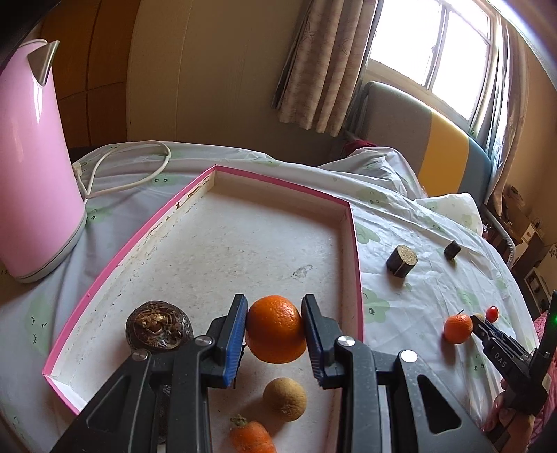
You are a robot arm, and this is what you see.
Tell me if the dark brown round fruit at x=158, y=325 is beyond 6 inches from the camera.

No

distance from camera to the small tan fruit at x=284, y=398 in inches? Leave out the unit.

4

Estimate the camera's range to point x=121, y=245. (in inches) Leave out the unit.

7

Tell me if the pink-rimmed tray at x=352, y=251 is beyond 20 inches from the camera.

No

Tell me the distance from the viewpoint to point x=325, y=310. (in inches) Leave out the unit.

7

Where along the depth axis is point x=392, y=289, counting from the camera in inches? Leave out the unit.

9

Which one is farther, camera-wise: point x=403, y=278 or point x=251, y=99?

point x=251, y=99

